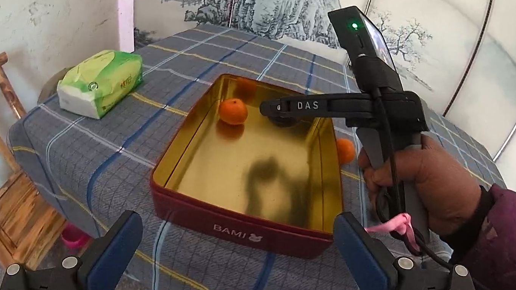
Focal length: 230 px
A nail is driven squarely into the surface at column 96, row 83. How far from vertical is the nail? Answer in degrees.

34

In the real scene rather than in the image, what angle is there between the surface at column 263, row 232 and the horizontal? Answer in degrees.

89

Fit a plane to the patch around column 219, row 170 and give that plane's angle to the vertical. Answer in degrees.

88

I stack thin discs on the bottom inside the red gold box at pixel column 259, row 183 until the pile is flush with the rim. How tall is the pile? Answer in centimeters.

5

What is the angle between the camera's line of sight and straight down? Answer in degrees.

50

